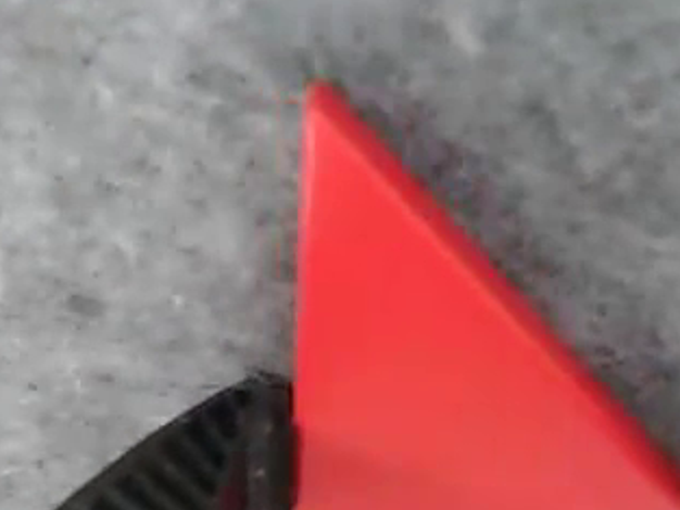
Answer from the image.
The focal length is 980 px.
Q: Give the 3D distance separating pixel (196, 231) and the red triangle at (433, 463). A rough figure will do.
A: 4cm
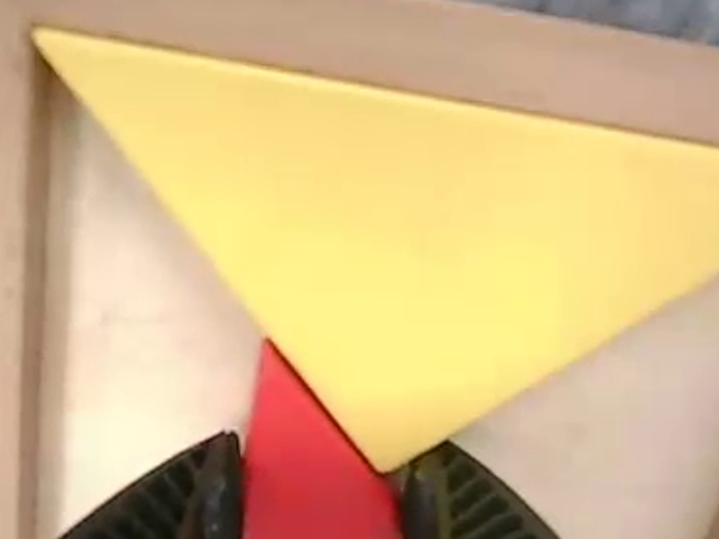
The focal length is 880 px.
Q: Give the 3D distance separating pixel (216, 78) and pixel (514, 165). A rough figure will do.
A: 4cm
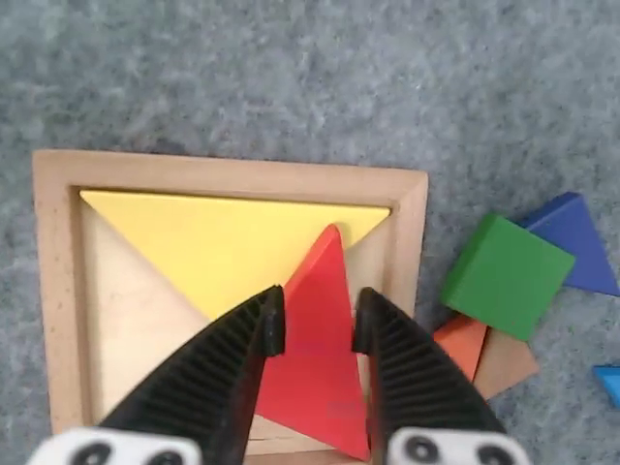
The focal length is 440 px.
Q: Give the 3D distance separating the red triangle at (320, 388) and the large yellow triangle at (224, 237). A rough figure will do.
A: 6cm
